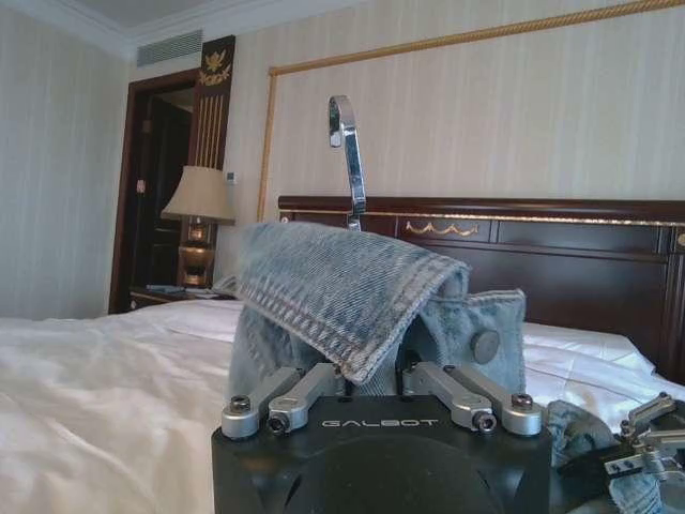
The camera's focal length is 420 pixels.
how far away is the spot at (595, 251) from the camera in this shot
Tell me briefly.
=> The spot at (595, 251) appears at a camera distance of 166 cm.
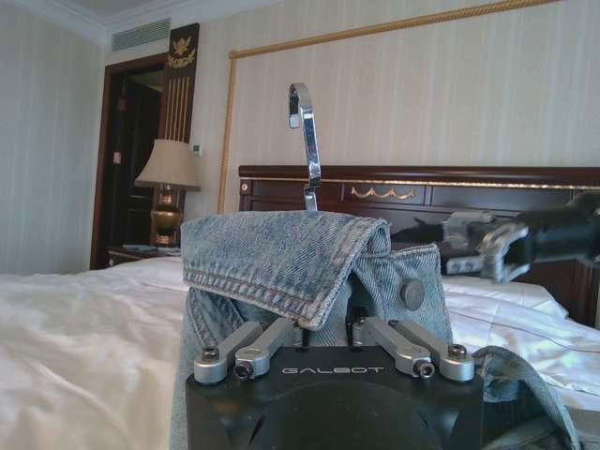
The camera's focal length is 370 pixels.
how far away is the spot at (515, 57) from the camera in this shot
Tell me briefly.
=> The spot at (515, 57) appears at a camera distance of 170 cm.
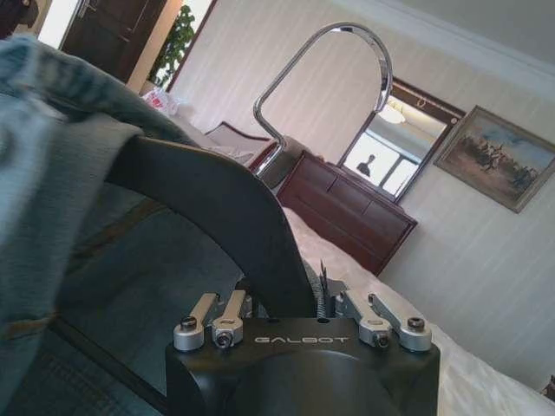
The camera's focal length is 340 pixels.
how far away is the spot at (336, 262) from the camera in this shot
Tell me briefly.
=> The spot at (336, 262) appears at a camera distance of 122 cm.
